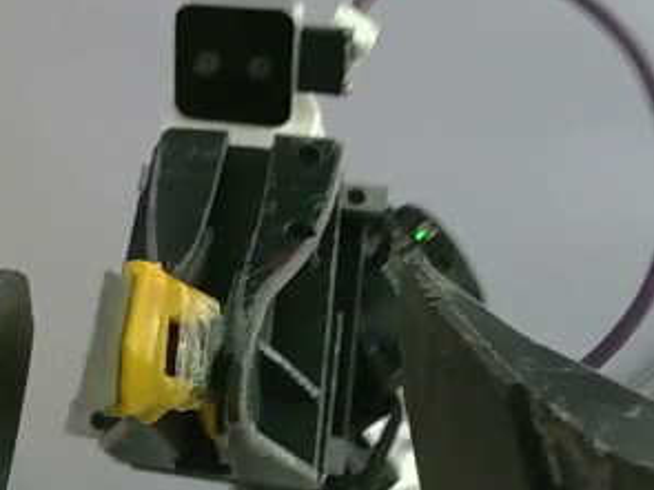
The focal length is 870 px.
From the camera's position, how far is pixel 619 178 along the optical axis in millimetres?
870

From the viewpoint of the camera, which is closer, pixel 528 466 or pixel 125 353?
pixel 528 466

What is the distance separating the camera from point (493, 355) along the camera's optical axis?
106mm

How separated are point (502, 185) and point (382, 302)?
0.542m

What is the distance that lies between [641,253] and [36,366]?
598 mm

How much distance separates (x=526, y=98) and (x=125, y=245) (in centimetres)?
40.1

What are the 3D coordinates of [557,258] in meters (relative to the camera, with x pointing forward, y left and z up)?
(0.880, -0.220, -0.011)

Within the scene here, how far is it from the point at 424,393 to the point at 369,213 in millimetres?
147

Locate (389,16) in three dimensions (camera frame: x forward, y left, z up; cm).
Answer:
(79.2, -5.6, 20.9)

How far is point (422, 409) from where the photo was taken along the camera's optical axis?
0.135 metres

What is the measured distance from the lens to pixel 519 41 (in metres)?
0.819

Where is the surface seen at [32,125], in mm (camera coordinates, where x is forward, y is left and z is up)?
(760, 269, 109)

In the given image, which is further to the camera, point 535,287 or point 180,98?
point 535,287

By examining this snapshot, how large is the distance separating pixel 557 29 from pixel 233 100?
1.979 ft

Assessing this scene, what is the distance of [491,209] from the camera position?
0.856 meters

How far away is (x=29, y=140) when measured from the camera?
0.763 m

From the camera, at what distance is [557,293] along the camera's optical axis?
2.919ft

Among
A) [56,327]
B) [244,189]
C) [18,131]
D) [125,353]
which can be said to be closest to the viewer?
[125,353]

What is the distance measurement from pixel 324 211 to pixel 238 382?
3.27 inches

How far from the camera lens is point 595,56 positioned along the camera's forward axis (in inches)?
32.91

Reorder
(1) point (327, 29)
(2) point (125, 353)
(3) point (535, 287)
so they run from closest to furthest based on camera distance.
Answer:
(2) point (125, 353) < (1) point (327, 29) < (3) point (535, 287)

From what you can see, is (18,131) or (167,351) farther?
(18,131)

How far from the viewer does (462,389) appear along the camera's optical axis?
11.2 centimetres
